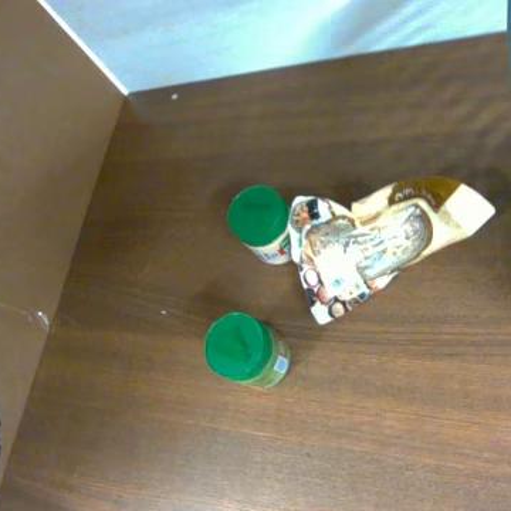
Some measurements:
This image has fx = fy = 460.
Input: Please work out how wide the green-lidded jar at (249, 354) is.
Output: 62 mm
Input: What's the biggest dimension of the green-lidded jar at (249, 354)?
Output: 94 mm
